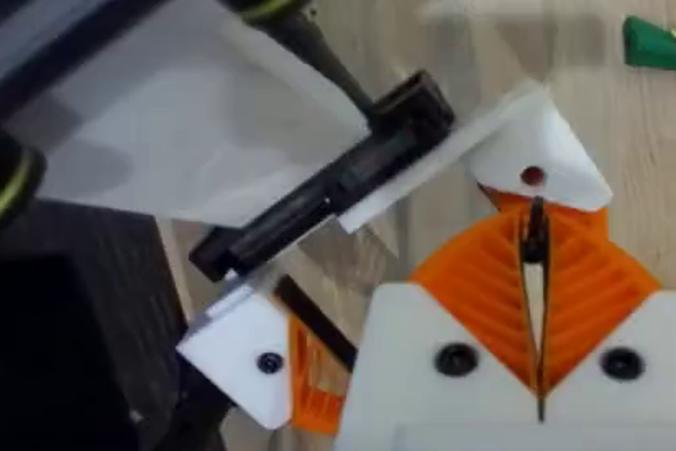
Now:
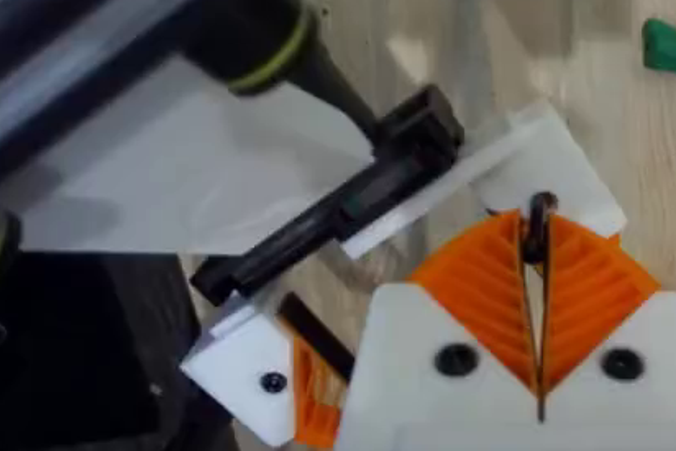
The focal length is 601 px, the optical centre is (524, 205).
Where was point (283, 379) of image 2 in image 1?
[279, 359]
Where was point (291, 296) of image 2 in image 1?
[286, 278]
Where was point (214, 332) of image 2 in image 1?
[210, 313]
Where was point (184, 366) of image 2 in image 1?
[180, 348]
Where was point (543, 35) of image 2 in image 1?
[527, 34]
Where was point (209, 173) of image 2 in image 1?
[213, 130]
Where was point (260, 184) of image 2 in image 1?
[260, 148]
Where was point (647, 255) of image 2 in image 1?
[632, 249]
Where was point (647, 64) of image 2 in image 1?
[628, 62]
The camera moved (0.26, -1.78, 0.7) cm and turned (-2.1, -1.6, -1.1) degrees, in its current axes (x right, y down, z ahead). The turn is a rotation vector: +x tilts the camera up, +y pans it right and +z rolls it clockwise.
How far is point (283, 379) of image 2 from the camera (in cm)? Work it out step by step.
Match in image 1: (279, 359)
Lens distortion: small
Corrected for the turn = (279, 359) rotated by (2.1, 1.6, 1.1) degrees = (298, 330)
Parallax in y = 330 - 379 = -49 px
Pixels from centre = 330 - 205 = 125 px
Depth = (focal length * move down - pixels from centre * move ahead) / parallax = (601 * (-1.78) - 125 * 0.7) / (-49) = (-1069.78 - 87.5) / (-49) = -1157.28 / (-49) = 23.6 cm
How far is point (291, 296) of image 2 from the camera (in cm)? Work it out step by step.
Match in image 1: (286, 278)
Lens distortion: small
Corrected for the turn = (286, 278) rotated by (2.1, 1.6, 1.1) degrees = (305, 251)
Parallax in y = 251 - 296 = -45 px
Pixels from centre = 251 - 205 = 46 px
Depth = (focal length * move down - pixels from centre * move ahead) / parallax = (601 * (-1.78) - 46 * 0.7) / (-45) = (-1069.78 - 32.2) / (-45) = -1101.98 / (-45) = 24.5 cm
